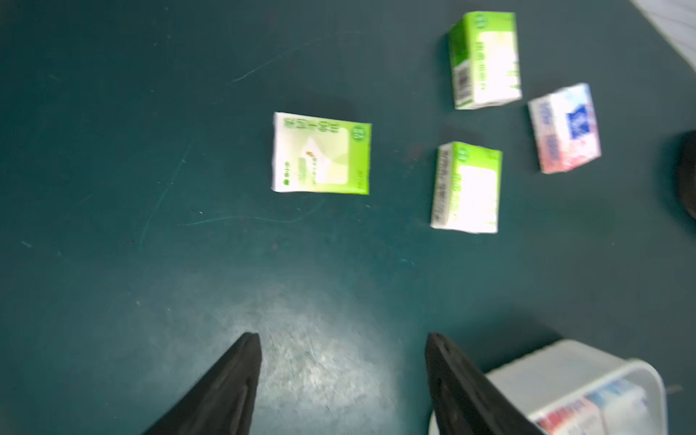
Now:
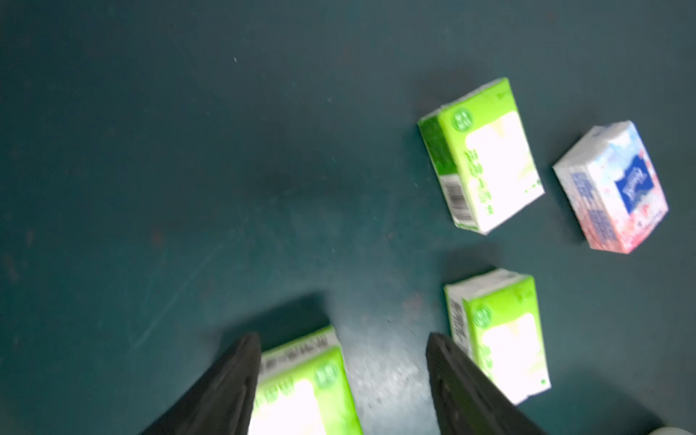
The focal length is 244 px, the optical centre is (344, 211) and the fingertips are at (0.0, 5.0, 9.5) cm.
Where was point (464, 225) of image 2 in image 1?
[462, 103]
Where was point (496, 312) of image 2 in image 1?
[472, 156]
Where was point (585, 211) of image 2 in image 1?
[542, 137]
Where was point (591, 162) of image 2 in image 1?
[553, 94]
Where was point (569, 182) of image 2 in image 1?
[536, 112]
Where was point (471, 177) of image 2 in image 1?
[476, 61]
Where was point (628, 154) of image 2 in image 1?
[578, 101]
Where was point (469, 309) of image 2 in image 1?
[455, 147]
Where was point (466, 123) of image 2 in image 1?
[482, 23]
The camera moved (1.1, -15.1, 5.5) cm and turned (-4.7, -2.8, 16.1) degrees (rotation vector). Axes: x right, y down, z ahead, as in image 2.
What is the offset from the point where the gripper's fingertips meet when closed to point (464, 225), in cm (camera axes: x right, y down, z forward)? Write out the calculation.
Match in image 1: (462, 103)
Lens distortion: small
Without the rotation = (462, 103) rotated by (4.7, 2.8, -16.1) degrees = (443, 43)
Disparity in y = 43 - 225 = -182 px
Pixels from centre = 43 - 211 = -168 px
Depth = (focal length * move down - pixels from centre * move ahead) / disparity = (244 * (-15.1) - (-168) * 5.5) / (-182) = (-3684.4 - (-924)) / (-182) = -2760.4 / (-182) = 15.2 cm
Right of the camera = (x - centre x) * depth / focal length = (464 - 344) * 15.2 / 244 = 7.5 cm
Down from the camera = (y - centre y) * depth / focal length = (225 - 211) * 15.2 / 244 = 0.9 cm
Offset = (right, down, depth) - fingertips = (7.5, 0.9, 15.2) - (0.0, 5.0, 9.5) = (7.5, -4.1, 5.7) cm
Between the fingers? no
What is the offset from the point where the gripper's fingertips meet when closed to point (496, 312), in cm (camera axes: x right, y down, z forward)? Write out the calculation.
Match in image 1: (472, 156)
Lens distortion: small
Without the rotation = (472, 156) rotated by (4.7, 2.8, -16.1) degrees = (467, 96)
Disparity in y = 96 - 312 = -216 px
Pixels from centre = 96 - 211 = -115 px
Depth = (focal length * move down - pixels from centre * move ahead) / disparity = (244 * (-15.1) - (-115) * 5.5) / (-216) = (-3684.4 - (-632.5)) / (-216) = -3051.9 / (-216) = 14.1 cm
Right of the camera ~ 8.8 cm
Down from the camera ~ 5.5 cm
Offset = (right, down, depth) - fingertips = (8.8, 5.5, 14.1) - (0.0, 5.0, 9.5) = (8.8, 0.5, 4.6) cm
Between the fingers? no
